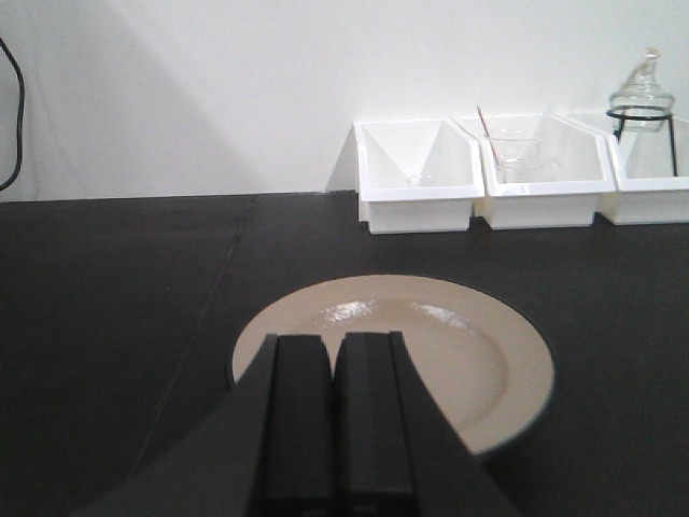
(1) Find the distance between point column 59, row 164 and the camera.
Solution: approx. 89.2 cm
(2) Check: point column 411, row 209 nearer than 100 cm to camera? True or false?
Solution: true
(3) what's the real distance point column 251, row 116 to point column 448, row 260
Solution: approx. 42.1 cm
